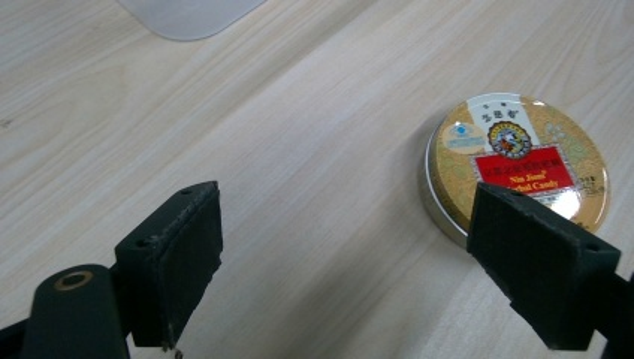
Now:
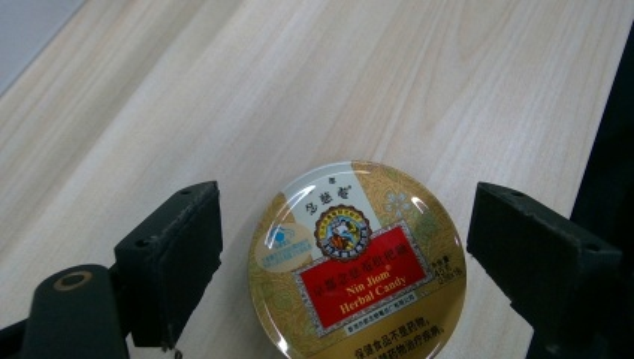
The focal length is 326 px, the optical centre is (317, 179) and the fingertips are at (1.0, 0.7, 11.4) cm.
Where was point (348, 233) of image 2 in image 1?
[513, 141]
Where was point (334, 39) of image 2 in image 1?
[493, 29]
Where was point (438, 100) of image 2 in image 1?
[576, 88]
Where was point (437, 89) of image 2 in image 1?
[575, 80]
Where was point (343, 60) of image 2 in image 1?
[499, 44]
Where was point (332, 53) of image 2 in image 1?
[491, 38]
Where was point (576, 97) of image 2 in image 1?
out of view
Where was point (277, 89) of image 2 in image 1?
[445, 52]
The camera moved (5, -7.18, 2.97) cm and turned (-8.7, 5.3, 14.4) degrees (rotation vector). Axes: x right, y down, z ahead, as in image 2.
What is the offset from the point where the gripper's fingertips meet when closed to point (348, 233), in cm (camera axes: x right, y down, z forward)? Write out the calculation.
In image 1: (513, 141)
Lens distortion: small
With the camera's turn undone = (513, 141) rotated by (8.7, -5.3, -14.4) degrees = (460, 49)
Disparity in y = 49 - 233 = -184 px
Pixels from centre = 49 - 179 = -130 px
Depth = (focal length · move down - pixels from centre · move ahead) / disparity = (326 · (-7.18) - (-130) · 2.97) / (-184) = (-2340.68 - (-386.1)) / (-184) = -1954.58 / (-184) = 10.6 cm
Right of the camera = (x - centre x) · depth / focal length = (348 - 317) · 10.6 / 326 = 1.0 cm
Down from the camera = (y - centre y) · depth / focal length = (233 - 179) · 10.6 / 326 = 1.8 cm
Offset = (right, down, depth) - fingertips = (1.0, 1.8, 10.6) - (1.0, 0.7, 11.4) = (0.0, 1.1, -0.8) cm
Is that point where the fingertips would close? yes
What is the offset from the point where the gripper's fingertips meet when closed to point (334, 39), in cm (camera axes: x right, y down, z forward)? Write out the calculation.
In image 1: (493, 29)
Lens distortion: small
With the camera's turn undone = (493, 29) rotated by (8.7, -5.3, -14.4) degrees = (420, -67)
Disparity in y = -67 - 39 = -106 px
Pixels from centre = -67 - 179 = -246 px
Depth = (focal length · move down - pixels from centre · move ahead) / disparity = (326 · (-7.18) - (-246) · 2.97) / (-106) = (-2340.68 - (-730.62)) / (-106) = -1610.06 / (-106) = 15.2 cm
Right of the camera = (x - centre x) · depth / focal length = (334 - 317) · 15.2 / 326 = 0.8 cm
Down from the camera = (y - centre y) · depth / focal length = (39 - 179) · 15.2 / 326 = -6.5 cm
Offset = (right, down, depth) - fingertips = (0.8, -6.5, 15.2) - (1.0, 0.7, 11.4) = (-0.2, -7.2, 3.8) cm
Is that point where the fingertips would close? no
